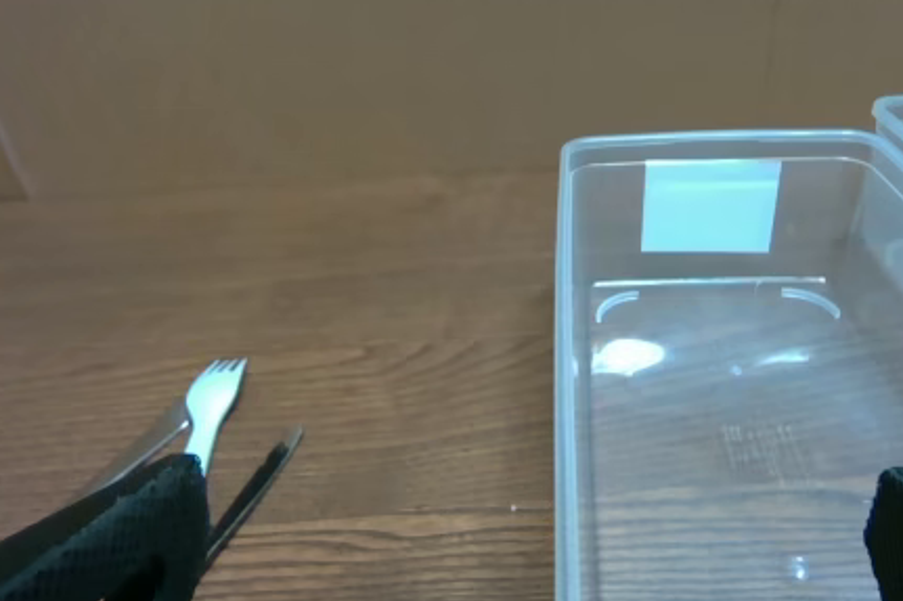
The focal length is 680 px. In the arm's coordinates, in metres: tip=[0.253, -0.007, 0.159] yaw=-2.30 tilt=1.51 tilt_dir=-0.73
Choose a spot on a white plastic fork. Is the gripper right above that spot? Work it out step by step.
White plastic fork: pixel (212, 394)
Going straight down, the gripper lands: below the image
Gap right in the image ~ -0.180 m
Gap up in the image ~ 0.207 m
Image right, in the arm's axes = (cos(yaw), sin(yaw)) = (cos(-2.30), sin(-2.30)) = (-0.666, -0.746)
Image up, in the arm's axes = (-sin(yaw), cos(yaw)) = (0.746, -0.666)
Move = gap right * image right + gap up * image up = -0.180 * (-0.666, -0.746) + 0.207 * (0.746, -0.666) = (0.274, -0.004) m
Target = tip + move = (0.253, -0.007) + (0.274, -0.004) = (0.527, -0.011) m
Distance to move = sqrt(0.274**2 + (-0.004)**2) = 0.274 m
Lined up (within 0.02 m)? 0.274 >= 0.02, so no
